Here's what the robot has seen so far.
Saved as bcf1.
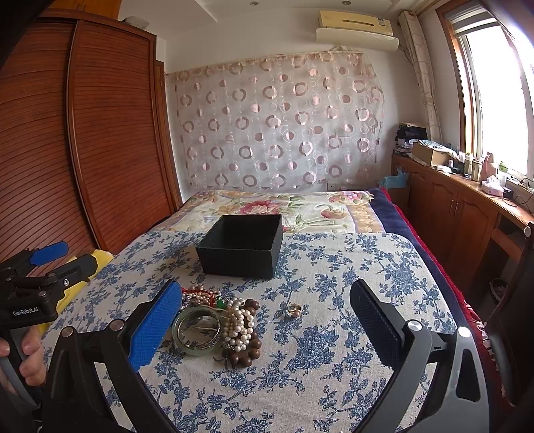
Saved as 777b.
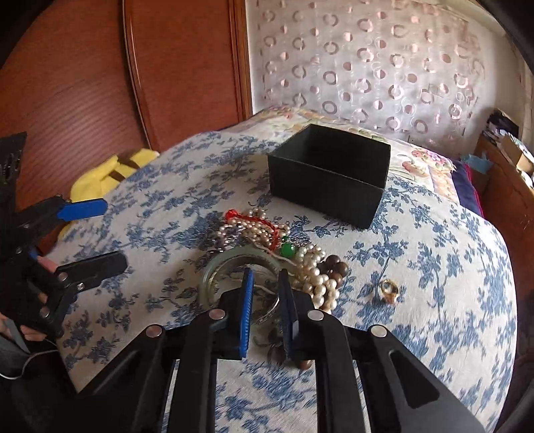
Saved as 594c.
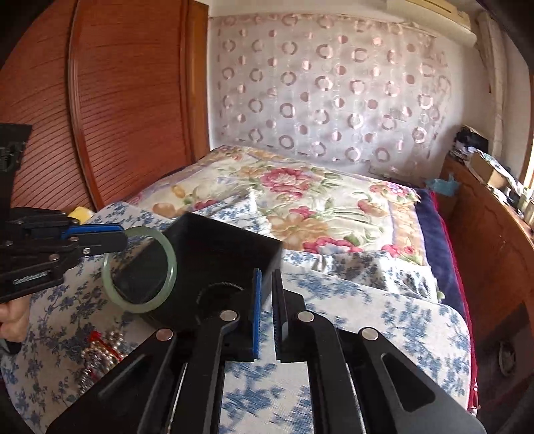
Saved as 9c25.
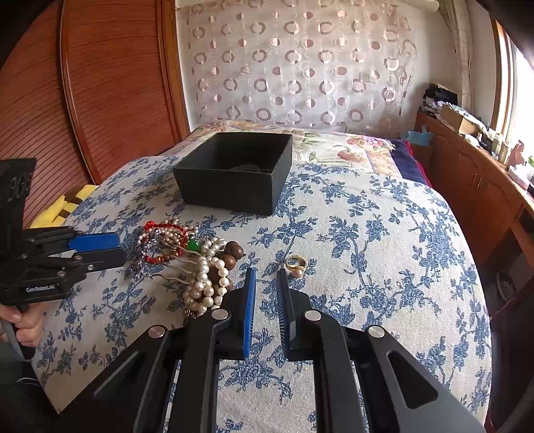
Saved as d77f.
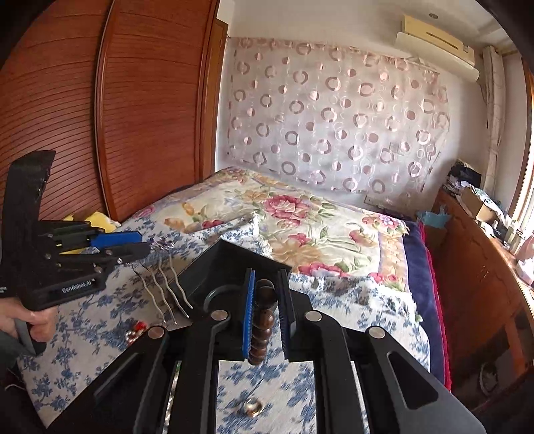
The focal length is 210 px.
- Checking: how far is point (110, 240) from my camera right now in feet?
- 0.5 ft
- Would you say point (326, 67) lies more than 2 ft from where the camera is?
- yep
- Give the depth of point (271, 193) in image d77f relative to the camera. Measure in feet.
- 4.3 ft
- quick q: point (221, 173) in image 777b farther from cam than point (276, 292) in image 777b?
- yep
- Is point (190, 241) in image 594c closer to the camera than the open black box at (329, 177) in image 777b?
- nope
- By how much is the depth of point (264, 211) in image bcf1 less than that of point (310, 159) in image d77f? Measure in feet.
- 2.1 ft
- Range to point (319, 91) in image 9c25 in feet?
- 5.3 ft
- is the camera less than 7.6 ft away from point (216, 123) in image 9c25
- yep
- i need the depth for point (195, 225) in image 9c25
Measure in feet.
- 0.8 ft
